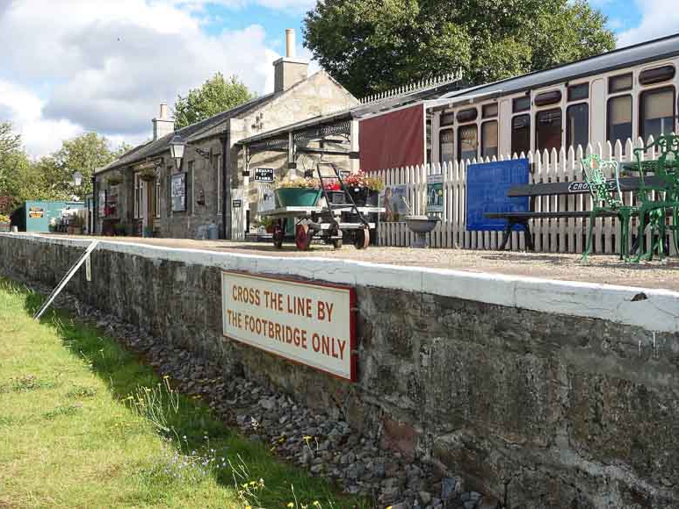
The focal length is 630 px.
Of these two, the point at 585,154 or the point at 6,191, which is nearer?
the point at 585,154

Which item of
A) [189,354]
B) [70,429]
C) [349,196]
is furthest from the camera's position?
[349,196]

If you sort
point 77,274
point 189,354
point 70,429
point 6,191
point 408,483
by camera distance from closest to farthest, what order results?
point 408,483, point 70,429, point 189,354, point 77,274, point 6,191

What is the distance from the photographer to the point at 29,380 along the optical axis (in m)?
6.34

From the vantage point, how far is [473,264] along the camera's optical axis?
525cm

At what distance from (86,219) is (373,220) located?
28016mm

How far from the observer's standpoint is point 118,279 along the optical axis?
1024 centimetres

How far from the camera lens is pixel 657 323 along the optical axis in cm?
242

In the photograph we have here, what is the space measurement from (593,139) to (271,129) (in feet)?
40.9

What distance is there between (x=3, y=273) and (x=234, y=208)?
304 inches

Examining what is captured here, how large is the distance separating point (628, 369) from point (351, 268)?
2220 millimetres

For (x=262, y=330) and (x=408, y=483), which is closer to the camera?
(x=408, y=483)

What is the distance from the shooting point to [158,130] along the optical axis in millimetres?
34614

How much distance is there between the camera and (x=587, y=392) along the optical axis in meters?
2.72

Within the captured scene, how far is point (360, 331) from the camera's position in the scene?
4338 mm

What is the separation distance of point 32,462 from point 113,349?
347 centimetres

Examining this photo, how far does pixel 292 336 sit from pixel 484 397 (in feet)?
6.81

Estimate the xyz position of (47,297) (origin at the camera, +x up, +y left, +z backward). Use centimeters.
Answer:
(-83, 567, -1238)

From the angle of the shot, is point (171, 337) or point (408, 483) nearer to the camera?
point (408, 483)

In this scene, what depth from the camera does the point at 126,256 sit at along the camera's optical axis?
9780mm

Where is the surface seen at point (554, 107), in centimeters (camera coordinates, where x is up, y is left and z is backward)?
(252, -369, -1072)

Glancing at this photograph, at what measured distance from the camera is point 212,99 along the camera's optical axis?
55018 mm

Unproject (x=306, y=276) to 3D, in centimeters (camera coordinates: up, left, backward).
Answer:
(-17, 25, -495)
